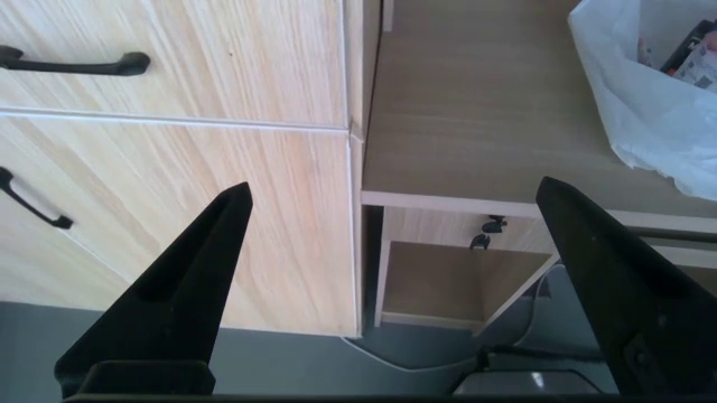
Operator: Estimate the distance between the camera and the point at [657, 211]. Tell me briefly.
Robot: I'd say 40.8 cm.
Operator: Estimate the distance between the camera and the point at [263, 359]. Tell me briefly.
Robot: I'd say 97.7 cm.
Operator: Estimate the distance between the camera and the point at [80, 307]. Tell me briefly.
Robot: I'd say 99.0 cm.
